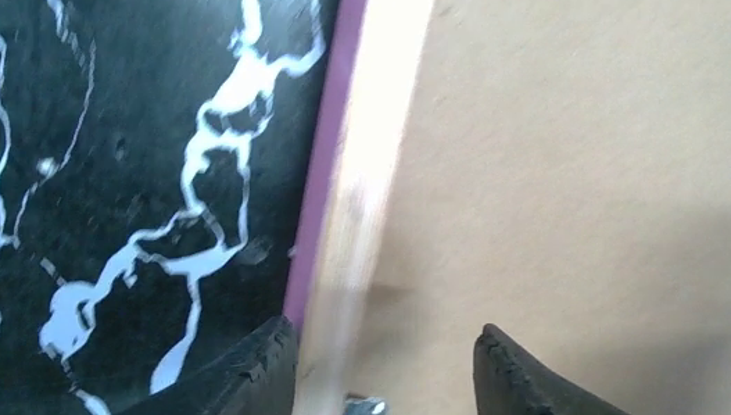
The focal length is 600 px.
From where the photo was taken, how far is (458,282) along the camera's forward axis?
6.76 inches

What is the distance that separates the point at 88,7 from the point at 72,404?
0.10 metres

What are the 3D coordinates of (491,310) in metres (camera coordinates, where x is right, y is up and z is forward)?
(0.038, -0.031, 0.178)

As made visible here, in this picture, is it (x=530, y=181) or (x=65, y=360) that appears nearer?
(x=65, y=360)

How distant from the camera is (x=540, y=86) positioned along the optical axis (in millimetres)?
165

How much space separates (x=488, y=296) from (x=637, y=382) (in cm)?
7.9

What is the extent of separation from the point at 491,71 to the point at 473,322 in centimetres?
7.2

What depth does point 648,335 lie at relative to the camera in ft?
0.67

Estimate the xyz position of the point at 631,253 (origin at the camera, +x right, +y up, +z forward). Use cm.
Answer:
(8.7, -1.5, 19.0)

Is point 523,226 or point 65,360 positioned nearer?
point 65,360

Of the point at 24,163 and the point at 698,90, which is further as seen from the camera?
the point at 698,90

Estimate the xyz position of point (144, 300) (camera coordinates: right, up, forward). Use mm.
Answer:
(-56, -24, 153)

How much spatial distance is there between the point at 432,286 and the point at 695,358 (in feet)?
0.39

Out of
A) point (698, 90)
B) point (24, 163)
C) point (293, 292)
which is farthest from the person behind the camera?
point (698, 90)

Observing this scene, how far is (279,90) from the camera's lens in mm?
150

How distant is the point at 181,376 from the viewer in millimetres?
161

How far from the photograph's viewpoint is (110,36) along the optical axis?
0.14m

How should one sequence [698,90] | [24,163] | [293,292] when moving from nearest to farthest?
[24,163] → [293,292] → [698,90]

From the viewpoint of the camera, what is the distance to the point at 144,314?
0.15m

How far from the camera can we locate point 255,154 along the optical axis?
0.15 m

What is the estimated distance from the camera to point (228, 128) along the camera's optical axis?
14.8 cm

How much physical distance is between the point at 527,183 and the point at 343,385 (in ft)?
0.25
